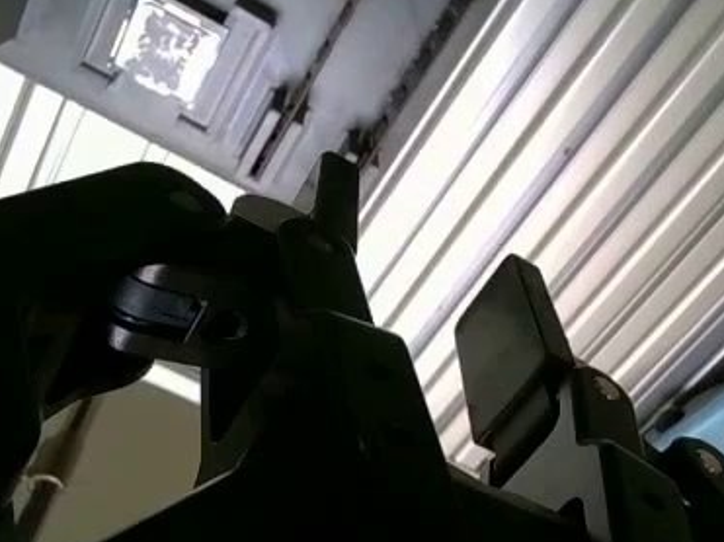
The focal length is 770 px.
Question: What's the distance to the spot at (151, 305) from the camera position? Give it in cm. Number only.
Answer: 10.4

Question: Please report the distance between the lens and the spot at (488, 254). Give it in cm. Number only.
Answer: 37.0

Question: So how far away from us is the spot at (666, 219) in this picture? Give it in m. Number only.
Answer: 0.361

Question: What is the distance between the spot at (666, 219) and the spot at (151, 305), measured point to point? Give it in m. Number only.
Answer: 0.310

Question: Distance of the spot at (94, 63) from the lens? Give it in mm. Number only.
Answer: 311

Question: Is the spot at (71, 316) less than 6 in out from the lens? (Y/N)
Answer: Y

